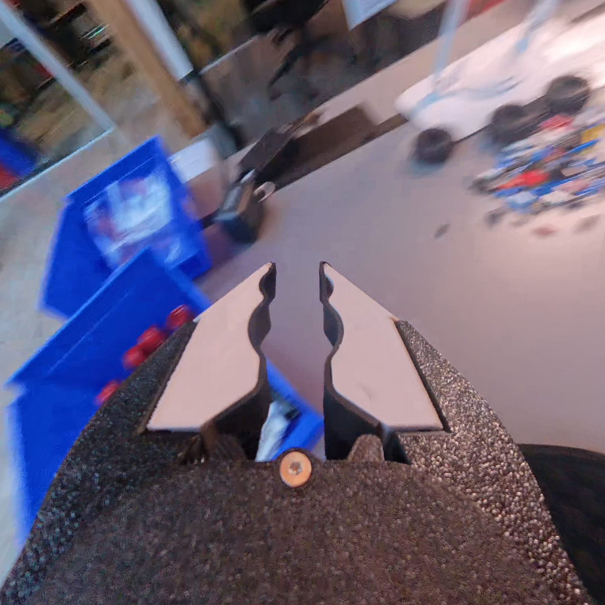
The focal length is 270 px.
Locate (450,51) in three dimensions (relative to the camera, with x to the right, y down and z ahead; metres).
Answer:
(0.256, -0.434, 0.459)

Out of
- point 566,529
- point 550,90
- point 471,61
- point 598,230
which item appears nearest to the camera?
point 566,529

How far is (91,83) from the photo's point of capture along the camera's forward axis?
4.320 m

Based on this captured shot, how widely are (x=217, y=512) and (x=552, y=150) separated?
453 mm

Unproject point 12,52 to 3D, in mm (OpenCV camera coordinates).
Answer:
(-3204, -2771, 2957)

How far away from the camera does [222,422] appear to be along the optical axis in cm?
6.5

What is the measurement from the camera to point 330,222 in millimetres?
389

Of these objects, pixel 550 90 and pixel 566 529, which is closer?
pixel 566 529

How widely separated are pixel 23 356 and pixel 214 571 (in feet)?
8.083

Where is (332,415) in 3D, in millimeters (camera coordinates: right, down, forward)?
(8, 31, 77)

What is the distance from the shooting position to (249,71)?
2.528 meters

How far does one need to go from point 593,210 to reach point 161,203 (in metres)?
0.579

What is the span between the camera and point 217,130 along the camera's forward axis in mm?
2199

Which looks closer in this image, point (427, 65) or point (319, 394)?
point (319, 394)

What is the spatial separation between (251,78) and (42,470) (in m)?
3.103

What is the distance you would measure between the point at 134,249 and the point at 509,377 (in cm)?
52.3

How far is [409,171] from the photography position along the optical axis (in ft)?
1.240

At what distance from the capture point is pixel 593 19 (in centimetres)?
36.7

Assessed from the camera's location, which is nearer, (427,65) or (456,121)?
(456,121)

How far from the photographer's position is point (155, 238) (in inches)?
17.35

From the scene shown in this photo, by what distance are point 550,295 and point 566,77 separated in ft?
0.941

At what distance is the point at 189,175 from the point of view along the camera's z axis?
1115mm

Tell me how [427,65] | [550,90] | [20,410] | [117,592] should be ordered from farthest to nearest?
[427,65]
[550,90]
[20,410]
[117,592]
